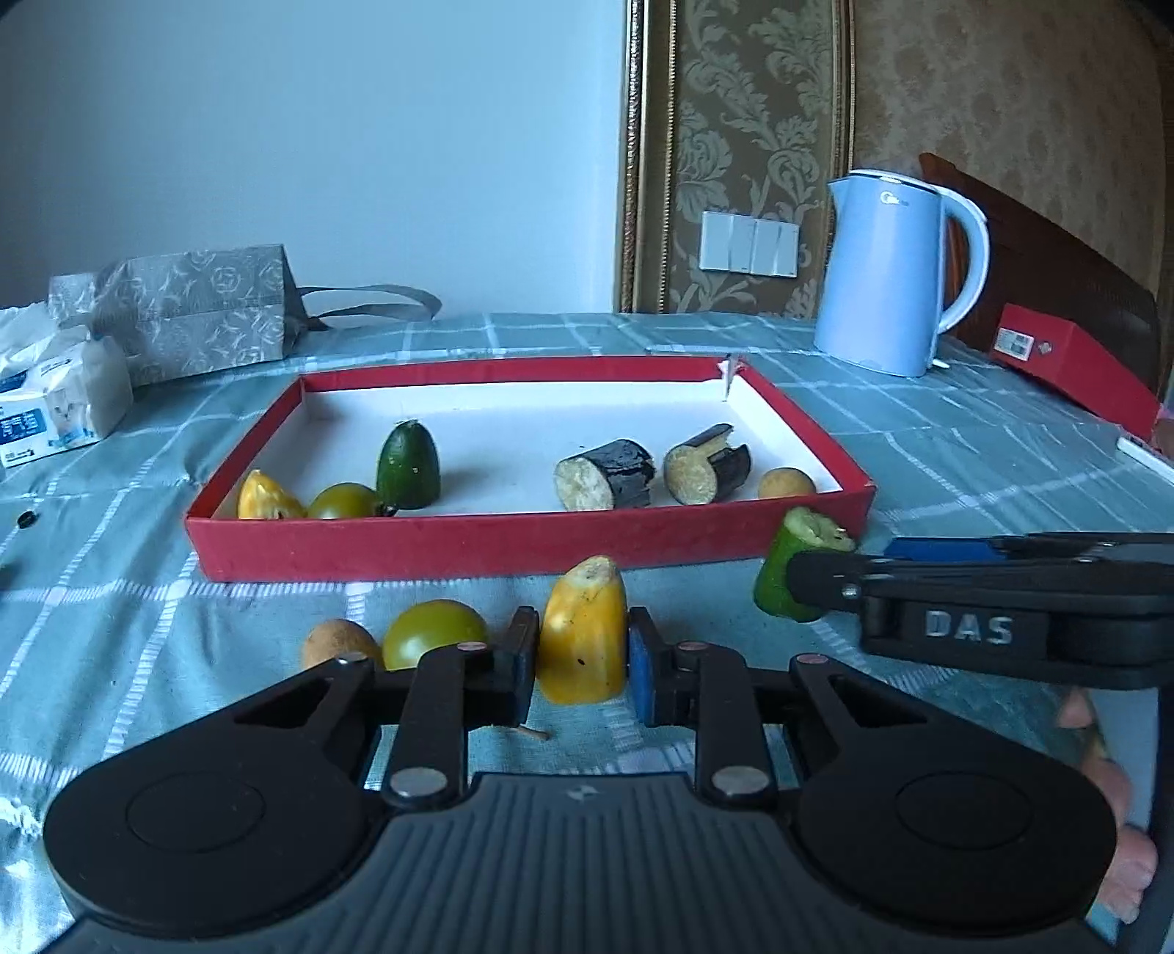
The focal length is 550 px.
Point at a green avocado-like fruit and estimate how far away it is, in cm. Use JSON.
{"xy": [409, 465], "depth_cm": 24.7}
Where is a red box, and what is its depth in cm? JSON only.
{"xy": [417, 544], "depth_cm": 20.6}
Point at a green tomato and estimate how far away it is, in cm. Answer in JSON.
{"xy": [434, 624], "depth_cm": 15.7}
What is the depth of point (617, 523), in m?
0.21
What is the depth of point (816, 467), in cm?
28.7
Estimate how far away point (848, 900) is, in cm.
3.9
